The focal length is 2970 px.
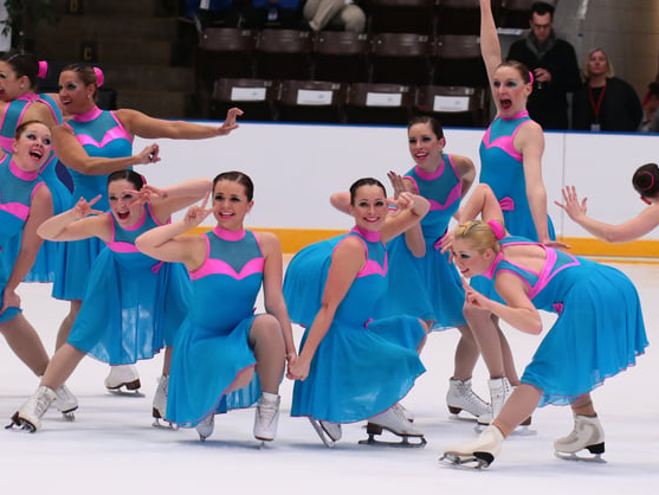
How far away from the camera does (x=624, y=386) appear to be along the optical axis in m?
13.8

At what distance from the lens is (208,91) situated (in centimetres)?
2690

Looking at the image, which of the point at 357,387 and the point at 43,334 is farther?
the point at 43,334

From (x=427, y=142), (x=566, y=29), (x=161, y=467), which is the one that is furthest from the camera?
(x=566, y=29)

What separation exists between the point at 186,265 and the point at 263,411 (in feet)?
2.31

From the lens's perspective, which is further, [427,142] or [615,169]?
[615,169]

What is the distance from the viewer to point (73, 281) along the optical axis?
12.8 m

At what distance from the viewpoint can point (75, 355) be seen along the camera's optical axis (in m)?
11.4

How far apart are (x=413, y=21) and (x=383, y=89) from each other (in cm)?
266

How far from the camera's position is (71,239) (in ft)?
37.2

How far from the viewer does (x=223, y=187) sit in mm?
10784

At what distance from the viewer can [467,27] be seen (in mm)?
27784

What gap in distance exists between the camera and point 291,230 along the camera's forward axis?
74.9 ft

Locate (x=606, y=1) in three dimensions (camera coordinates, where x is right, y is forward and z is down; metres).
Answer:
(2.68, 28.76, -2.38)

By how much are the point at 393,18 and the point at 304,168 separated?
5328 mm

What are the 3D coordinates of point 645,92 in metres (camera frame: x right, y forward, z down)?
(3.10, 29.11, -1.51)

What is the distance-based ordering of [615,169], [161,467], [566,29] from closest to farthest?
[161,467], [615,169], [566,29]

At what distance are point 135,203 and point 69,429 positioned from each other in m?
0.90

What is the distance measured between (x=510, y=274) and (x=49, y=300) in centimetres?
871

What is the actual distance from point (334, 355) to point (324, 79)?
624 inches

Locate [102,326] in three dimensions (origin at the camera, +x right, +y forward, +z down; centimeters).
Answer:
(-87, 1143, 30)

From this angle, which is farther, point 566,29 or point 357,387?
point 566,29

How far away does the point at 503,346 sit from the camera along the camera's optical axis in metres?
12.1
